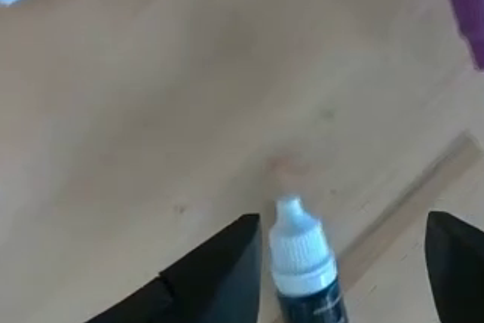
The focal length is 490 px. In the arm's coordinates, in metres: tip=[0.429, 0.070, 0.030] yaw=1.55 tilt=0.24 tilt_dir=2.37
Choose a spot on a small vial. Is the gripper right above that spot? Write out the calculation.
Small vial: pixel (308, 286)
Going straight down, the gripper lands at: (323, 195)
Error right in the image ≈ -0.008 m
Error up in the image ≈ -0.020 m
Image right, in the arm's axes = (cos(yaw), sin(yaw)) = (cos(1.55), sin(1.55)) = (0.021, 1.000)
Image up, in the arm's axes = (-sin(yaw), cos(yaw)) = (-1.000, 0.021)
Move = error right × image right + error up × image up = -0.008 × (0.021, 1.000) + (-0.020) × (-1.000, 0.021) = (0.020, -0.008) m
Target = tip + move = (0.429, 0.070) + (0.020, -0.008) = (0.449, 0.062) m
Length of the move = √(0.020² + (-0.008)²) = 0.022 m
Lined up (within 0.02 m)? 0.022 ≥ 0.02, so no
